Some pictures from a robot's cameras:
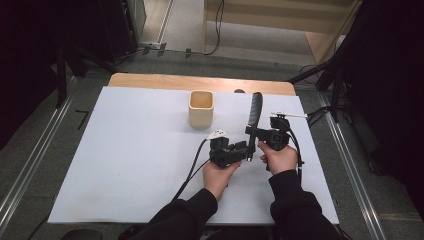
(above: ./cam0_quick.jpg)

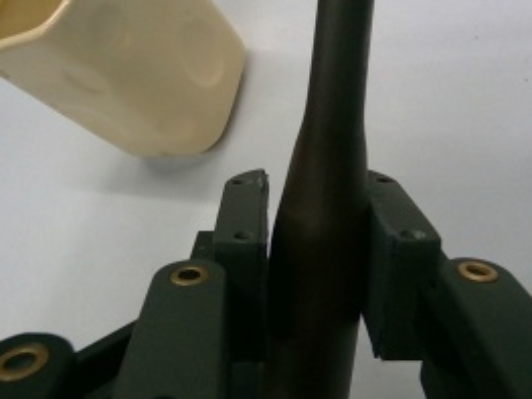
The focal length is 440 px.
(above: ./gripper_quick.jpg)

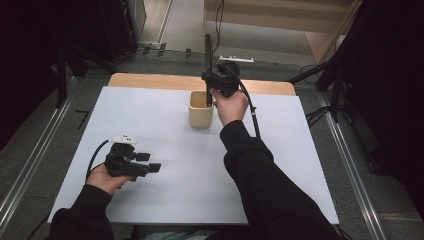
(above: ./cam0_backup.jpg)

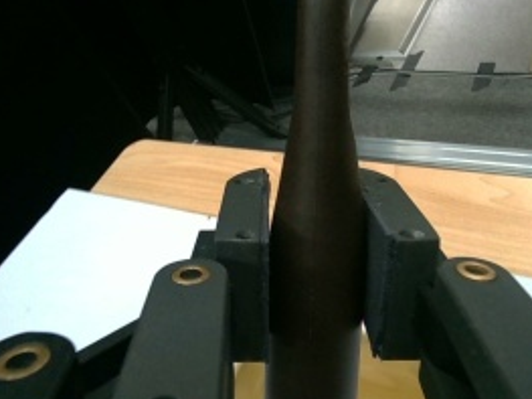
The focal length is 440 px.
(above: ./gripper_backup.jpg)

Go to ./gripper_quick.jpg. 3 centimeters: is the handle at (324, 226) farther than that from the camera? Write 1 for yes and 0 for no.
1
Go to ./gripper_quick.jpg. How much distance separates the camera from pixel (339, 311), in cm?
Seen from the camera, pixel (339, 311) lies at a depth of 8.8 centimeters.
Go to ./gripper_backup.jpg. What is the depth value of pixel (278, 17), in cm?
Pixel (278, 17) has a depth from the camera of 138.0 centimeters.
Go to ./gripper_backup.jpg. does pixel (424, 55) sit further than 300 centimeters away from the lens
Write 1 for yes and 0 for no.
0
